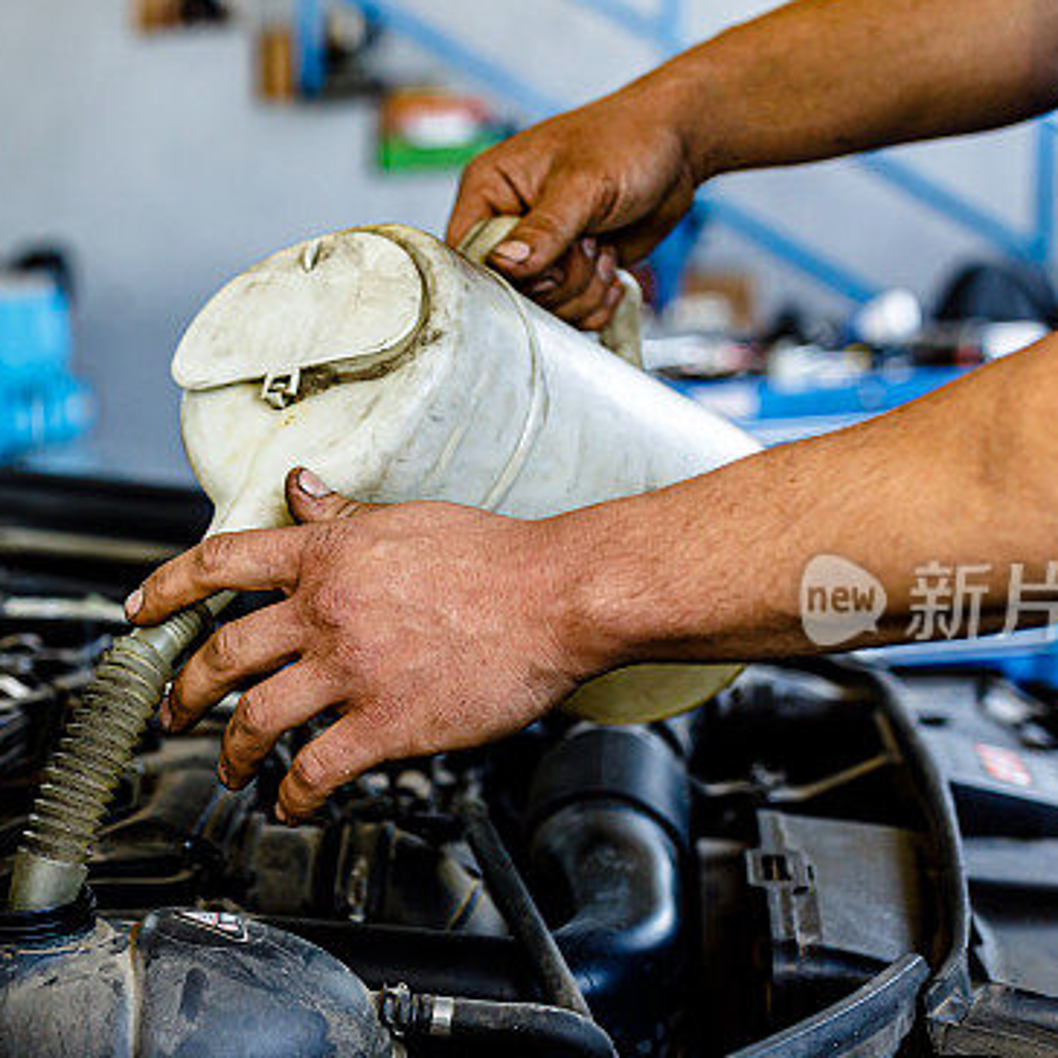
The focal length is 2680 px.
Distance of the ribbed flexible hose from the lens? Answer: The distance from the camera to the ribbed flexible hose is 901 mm.
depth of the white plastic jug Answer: Seen from the camera, the white plastic jug lies at a depth of 953 mm.
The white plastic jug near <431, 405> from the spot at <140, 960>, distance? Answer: The actual distance between the white plastic jug near <431, 405> and the spot at <140, 960> is close to 230 mm.
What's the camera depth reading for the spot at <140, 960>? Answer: The camera is separated from the spot at <140, 960> by 857 mm.
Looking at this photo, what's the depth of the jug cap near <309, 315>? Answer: The range from the camera to the jug cap near <309, 315> is 956 mm.
